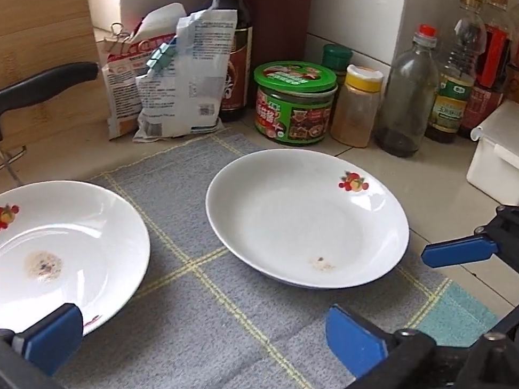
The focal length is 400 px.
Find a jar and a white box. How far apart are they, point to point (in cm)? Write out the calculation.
Jar: at (294, 90), depth ≈ 42.6 cm
White box: at (516, 148), depth ≈ 37.0 cm
Offset across the image ≈ 28.4 cm
Depth offset = 42.6 − 37.0 = 5.6 cm
Straight-line distance = √(offset across the image² + depth offset²) = √(28.4² + 5.6²) = 28.9 cm
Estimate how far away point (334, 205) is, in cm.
37.9
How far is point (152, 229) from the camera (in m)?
0.353
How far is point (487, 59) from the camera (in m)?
0.444
